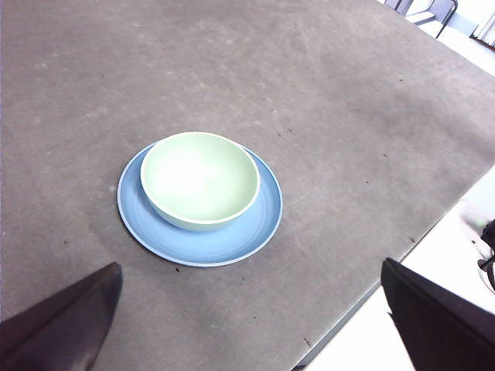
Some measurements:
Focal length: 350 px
need width of the bowl
Options: 88 mm | 135 mm | 37 mm | 57 mm
135 mm
What's the as-the-crow-flies distance from the blue plate near [227, 245] to the bowl near [199, 178]?
Options: 101 mm | 32 mm | 57 mm | 18 mm
101 mm
What's the camera's distance to the bowl?
Options: 116 mm | 459 mm | 231 mm | 912 mm
459 mm
